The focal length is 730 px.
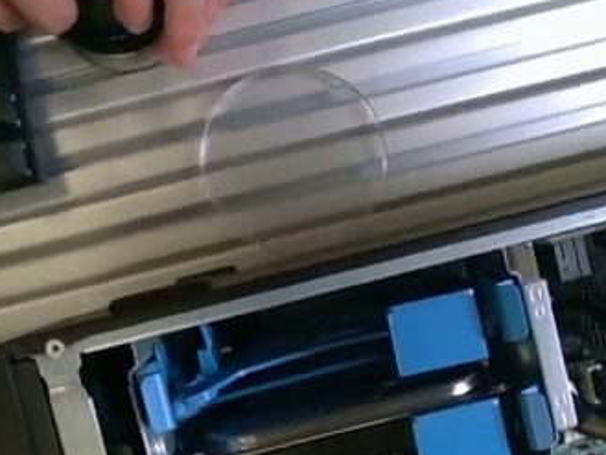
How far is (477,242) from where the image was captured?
197 millimetres

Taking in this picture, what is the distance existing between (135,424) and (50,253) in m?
0.182

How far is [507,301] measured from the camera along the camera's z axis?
0.205m

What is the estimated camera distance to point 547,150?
0.380 meters

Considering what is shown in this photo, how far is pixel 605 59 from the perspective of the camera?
383 millimetres

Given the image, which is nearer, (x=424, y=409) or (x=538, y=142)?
(x=424, y=409)

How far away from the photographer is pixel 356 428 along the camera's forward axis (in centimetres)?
21.4

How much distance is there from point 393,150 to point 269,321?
6.12 inches

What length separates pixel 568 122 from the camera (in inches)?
15.00

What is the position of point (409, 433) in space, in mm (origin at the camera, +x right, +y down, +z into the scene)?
(32, 61, 213)

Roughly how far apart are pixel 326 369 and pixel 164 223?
0.544ft

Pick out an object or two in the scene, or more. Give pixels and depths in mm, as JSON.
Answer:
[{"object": "black round knob", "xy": [115, 13], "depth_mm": 320}, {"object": "disk", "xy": [314, 446], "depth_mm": 213}]

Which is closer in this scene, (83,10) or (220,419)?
(220,419)

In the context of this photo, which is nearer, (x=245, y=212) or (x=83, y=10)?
(x=83, y=10)

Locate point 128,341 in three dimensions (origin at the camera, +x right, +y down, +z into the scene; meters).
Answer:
(-0.051, 0.033, 0.209)

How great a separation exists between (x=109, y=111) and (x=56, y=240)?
0.071 metres

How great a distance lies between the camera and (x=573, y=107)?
0.381 meters

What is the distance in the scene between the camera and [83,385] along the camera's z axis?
0.632 feet
